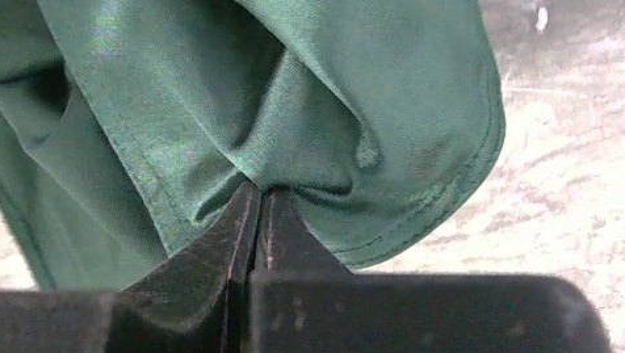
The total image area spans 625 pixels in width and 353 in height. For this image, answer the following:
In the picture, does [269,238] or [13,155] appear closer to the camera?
[269,238]

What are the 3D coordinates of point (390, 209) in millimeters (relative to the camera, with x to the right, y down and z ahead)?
(22, 9, 162)

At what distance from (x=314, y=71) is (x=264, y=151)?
0.025m

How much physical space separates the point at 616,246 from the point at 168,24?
0.197m

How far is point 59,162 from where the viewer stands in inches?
8.36

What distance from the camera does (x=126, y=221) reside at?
0.215 metres

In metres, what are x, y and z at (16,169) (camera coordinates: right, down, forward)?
(-0.148, -0.003, 0.279)

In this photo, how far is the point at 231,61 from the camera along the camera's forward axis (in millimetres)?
160

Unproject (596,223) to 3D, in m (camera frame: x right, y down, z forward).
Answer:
(0.115, 0.019, 0.238)

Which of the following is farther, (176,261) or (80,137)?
(80,137)

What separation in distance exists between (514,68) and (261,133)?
0.418 ft

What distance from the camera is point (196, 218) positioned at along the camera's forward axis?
15.4 centimetres

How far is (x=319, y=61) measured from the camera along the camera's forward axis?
14.6 cm

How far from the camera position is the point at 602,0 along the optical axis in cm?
21.1

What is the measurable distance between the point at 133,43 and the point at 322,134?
0.200ft

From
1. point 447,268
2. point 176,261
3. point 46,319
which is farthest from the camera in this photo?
point 447,268

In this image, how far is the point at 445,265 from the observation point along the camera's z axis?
0.843 feet

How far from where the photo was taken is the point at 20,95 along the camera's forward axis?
0.705 feet

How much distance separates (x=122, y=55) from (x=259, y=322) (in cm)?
14.3

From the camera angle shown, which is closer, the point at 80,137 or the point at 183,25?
the point at 183,25

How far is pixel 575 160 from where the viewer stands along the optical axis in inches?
9.13

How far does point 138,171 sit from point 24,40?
85mm

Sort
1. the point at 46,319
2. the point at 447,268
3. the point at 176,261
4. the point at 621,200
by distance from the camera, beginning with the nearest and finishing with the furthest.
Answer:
the point at 46,319 → the point at 176,261 → the point at 621,200 → the point at 447,268
